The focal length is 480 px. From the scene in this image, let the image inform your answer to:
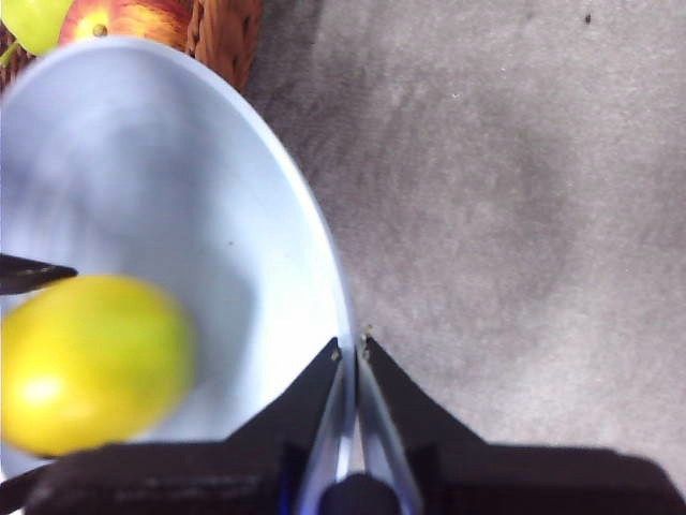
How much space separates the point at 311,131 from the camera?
269 millimetres

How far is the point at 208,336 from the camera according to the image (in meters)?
0.179

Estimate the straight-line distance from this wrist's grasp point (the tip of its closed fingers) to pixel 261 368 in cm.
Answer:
5.4

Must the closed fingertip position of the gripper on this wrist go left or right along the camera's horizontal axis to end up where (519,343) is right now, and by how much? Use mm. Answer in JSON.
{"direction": "right", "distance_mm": 73}

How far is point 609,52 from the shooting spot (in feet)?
0.659

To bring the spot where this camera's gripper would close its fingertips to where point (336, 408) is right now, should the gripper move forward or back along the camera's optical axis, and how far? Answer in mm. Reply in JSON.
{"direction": "back", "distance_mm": 19}

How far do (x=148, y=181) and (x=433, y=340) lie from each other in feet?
0.470

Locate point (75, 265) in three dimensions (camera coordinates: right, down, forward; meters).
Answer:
(-0.112, 0.004, 0.196)

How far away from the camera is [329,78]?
0.265 m

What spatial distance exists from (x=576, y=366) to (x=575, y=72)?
12.4 cm

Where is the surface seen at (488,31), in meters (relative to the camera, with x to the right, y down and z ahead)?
(0.063, -0.104, 0.225)

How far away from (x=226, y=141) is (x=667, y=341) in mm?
180

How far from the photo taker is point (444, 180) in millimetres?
232

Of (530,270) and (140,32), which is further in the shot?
(140,32)

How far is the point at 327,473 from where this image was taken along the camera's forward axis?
98mm

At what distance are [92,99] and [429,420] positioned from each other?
15.4 cm

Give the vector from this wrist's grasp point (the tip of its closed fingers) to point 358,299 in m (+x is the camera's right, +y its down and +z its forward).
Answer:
(0.003, -0.007, 0.128)

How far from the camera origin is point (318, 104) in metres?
0.267

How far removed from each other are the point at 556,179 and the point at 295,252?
0.409ft

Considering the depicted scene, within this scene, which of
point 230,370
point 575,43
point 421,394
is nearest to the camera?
point 421,394

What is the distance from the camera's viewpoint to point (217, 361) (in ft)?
0.579

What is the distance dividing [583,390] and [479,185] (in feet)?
0.323

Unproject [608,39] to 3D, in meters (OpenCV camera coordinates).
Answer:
(0.106, -0.090, 0.201)

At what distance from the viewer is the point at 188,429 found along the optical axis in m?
0.175

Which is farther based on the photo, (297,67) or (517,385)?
(297,67)

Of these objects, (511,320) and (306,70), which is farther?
(306,70)

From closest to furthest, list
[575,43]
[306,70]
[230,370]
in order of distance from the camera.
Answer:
[230,370], [575,43], [306,70]
